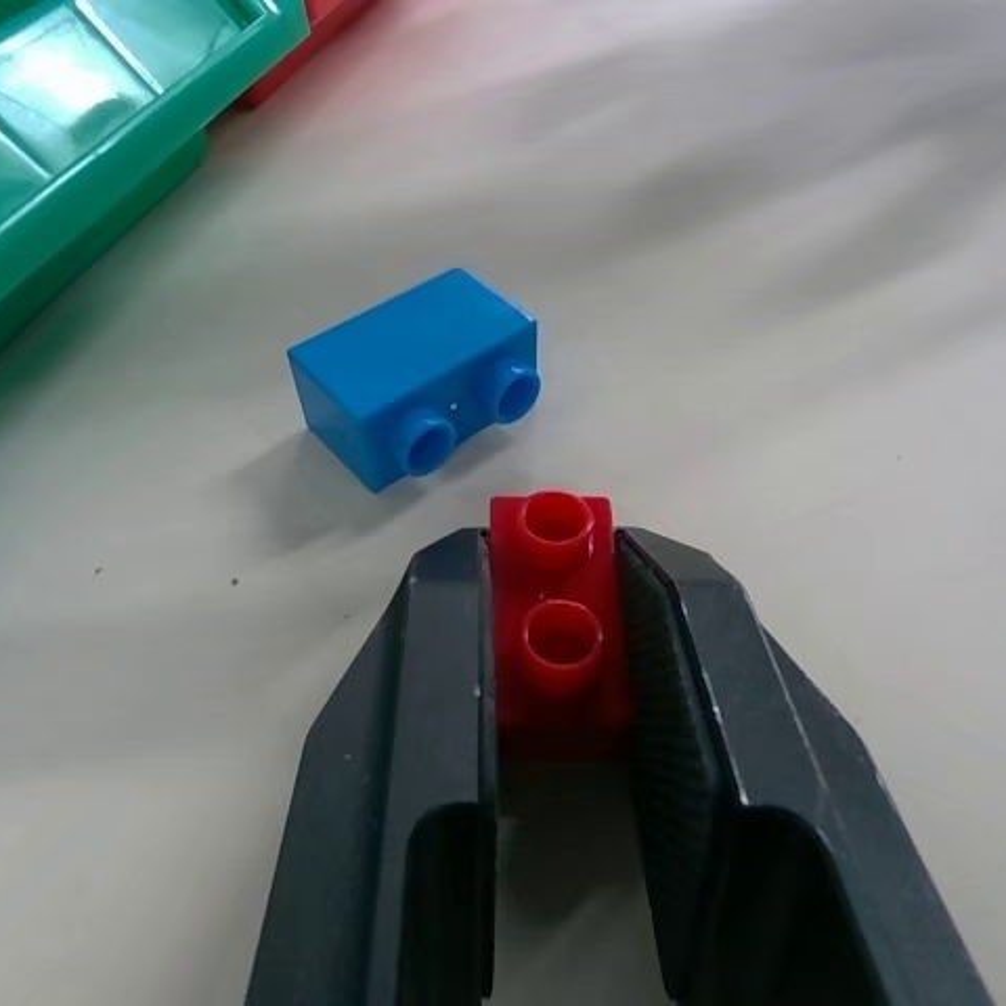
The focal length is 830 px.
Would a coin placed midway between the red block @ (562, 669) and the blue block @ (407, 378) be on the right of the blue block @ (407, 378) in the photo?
Yes.

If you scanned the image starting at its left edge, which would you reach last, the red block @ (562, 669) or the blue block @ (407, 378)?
The red block.

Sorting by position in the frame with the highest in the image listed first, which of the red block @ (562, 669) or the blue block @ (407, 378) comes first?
The blue block.

